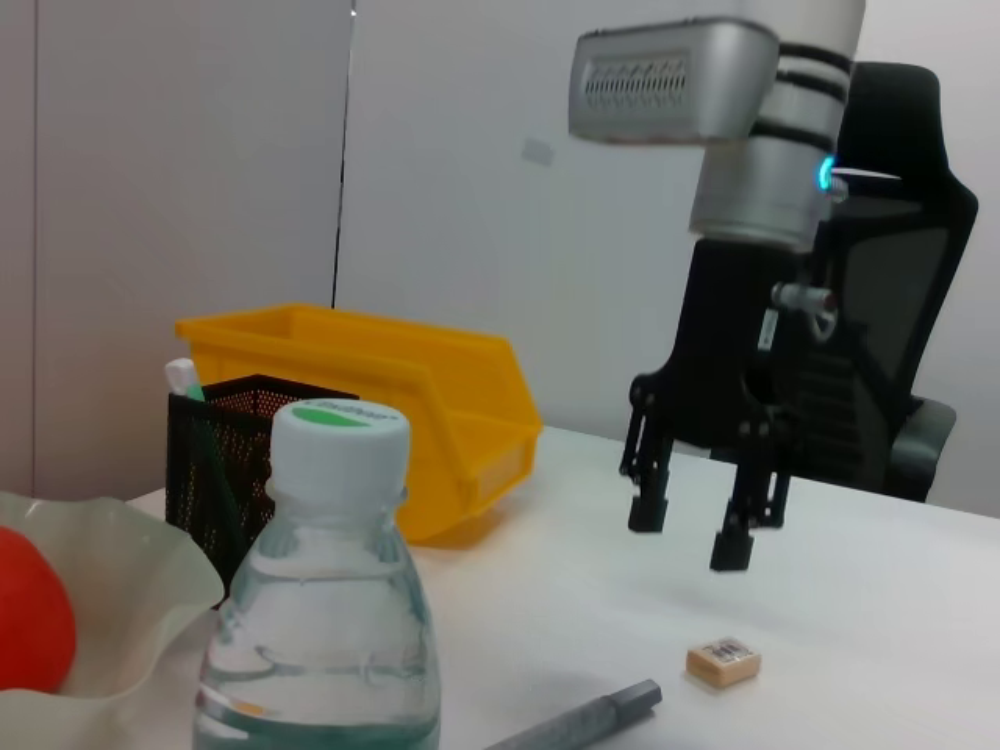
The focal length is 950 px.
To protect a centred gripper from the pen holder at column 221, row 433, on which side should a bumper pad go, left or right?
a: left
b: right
a
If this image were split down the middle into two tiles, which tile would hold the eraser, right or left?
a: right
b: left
a
